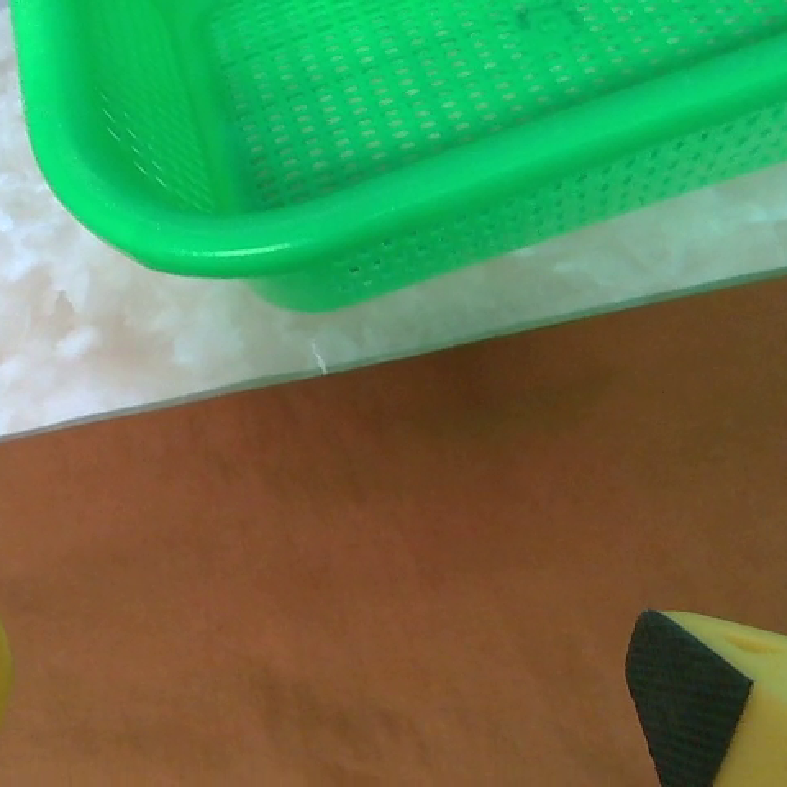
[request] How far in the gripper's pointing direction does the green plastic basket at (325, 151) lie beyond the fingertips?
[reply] 0.221 m
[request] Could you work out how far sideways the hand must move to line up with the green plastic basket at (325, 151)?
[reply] 0.003 m right
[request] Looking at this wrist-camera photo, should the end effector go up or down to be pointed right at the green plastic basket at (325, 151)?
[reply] up
